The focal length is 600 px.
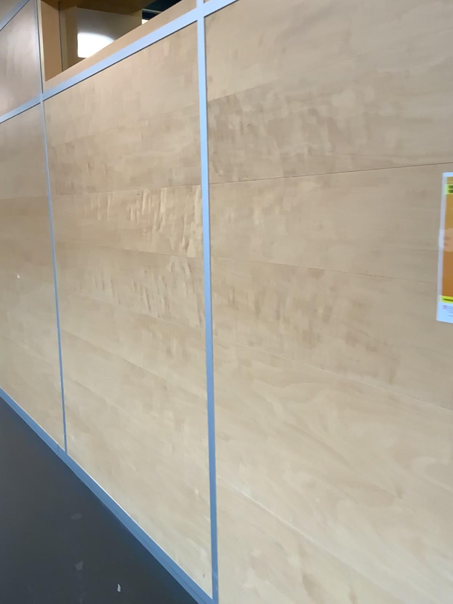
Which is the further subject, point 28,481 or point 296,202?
point 28,481

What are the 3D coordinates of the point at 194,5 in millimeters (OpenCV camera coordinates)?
(-103, -965, 1940)

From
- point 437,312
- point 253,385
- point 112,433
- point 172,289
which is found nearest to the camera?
point 437,312

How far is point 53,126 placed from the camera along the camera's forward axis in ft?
10.5

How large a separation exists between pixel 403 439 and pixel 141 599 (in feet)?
4.66

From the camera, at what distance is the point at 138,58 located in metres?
2.27

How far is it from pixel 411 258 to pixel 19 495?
8.47ft

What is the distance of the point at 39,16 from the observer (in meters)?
3.05

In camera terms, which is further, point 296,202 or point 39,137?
point 39,137

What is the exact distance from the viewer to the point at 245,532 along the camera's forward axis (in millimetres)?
1967

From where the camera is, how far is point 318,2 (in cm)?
143

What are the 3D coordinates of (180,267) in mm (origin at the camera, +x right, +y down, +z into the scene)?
(-164, -125, 2138)

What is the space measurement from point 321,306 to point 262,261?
10.7 inches

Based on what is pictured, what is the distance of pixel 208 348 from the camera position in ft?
6.74

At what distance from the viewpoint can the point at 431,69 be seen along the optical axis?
46.8 inches

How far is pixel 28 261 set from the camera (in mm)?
3824

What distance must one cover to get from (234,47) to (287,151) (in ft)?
1.31

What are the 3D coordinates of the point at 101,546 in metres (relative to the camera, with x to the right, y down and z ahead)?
(-0.55, 1.07, 2.61)

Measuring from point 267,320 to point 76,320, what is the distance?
67.3 inches

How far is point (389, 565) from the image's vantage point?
1421 millimetres

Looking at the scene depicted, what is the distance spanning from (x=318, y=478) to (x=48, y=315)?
2.42m

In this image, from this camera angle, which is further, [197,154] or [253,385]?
[197,154]

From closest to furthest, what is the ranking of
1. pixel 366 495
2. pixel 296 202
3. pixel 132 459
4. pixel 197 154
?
pixel 366 495 → pixel 296 202 → pixel 197 154 → pixel 132 459
